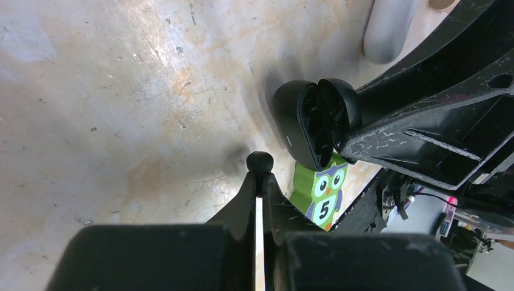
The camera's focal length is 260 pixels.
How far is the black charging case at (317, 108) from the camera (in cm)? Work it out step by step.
True span ≈ 5.0 cm
Endpoints: (286, 146), (341, 81)
Apparent span = √((341 - 286)² + (146 - 81)²) = 85 px
Distance from the camera = focal length · true span / apparent span = 260 · 5.0 / 85 = 15.3 cm
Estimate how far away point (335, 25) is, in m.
0.181
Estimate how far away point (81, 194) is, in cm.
10.5
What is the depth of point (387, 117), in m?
0.138
